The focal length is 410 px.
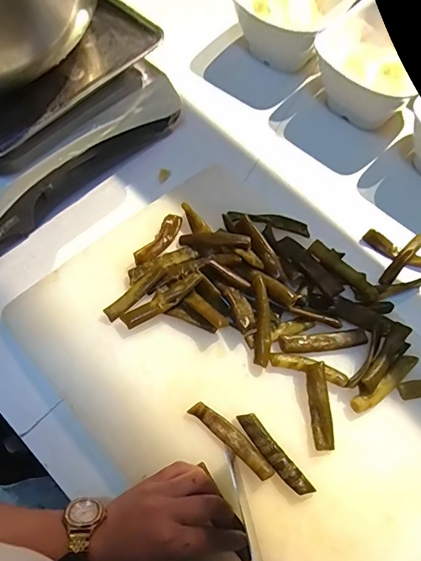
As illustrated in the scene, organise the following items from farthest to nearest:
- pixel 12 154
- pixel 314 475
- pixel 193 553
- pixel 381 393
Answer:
1. pixel 12 154
2. pixel 381 393
3. pixel 314 475
4. pixel 193 553

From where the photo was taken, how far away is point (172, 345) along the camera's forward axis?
0.42 m

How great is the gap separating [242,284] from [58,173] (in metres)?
0.25

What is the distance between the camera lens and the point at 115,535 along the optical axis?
0.947 ft

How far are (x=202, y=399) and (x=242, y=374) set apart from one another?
0.05 meters

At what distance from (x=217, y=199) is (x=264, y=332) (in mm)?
207

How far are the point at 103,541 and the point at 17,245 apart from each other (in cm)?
35.9

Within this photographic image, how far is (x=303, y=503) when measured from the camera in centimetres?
34.6

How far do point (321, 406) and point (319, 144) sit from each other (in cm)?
37.9

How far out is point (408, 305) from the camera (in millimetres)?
475

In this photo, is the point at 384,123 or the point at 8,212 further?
the point at 384,123

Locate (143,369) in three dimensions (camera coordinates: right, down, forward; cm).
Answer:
(-6.8, 9.1, 39.9)

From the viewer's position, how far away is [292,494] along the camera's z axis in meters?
0.35

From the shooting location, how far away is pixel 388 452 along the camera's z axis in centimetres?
37.6

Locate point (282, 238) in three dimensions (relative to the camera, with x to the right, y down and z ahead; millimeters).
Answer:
(80, -43, 479)

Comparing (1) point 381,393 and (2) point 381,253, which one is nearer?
(1) point 381,393

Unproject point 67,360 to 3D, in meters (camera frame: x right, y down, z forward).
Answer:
(-0.148, 0.084, 0.410)

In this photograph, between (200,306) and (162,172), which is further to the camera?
(162,172)

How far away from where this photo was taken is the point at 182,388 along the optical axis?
392 millimetres

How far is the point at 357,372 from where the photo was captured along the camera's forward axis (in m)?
0.41

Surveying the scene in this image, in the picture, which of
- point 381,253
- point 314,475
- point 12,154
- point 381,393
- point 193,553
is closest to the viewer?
point 193,553

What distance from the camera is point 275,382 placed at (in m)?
0.40

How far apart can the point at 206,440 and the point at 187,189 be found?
316 millimetres
